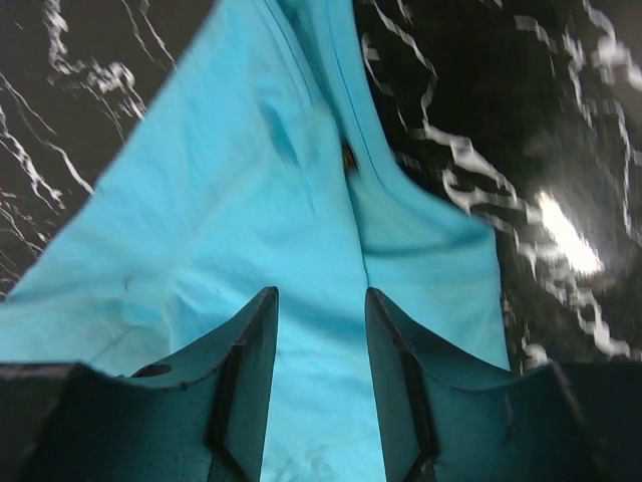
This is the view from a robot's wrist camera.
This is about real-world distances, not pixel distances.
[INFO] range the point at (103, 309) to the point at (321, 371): 0.21 metres.
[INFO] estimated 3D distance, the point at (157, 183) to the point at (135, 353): 0.19 metres.
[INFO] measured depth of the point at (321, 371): 0.28 metres.
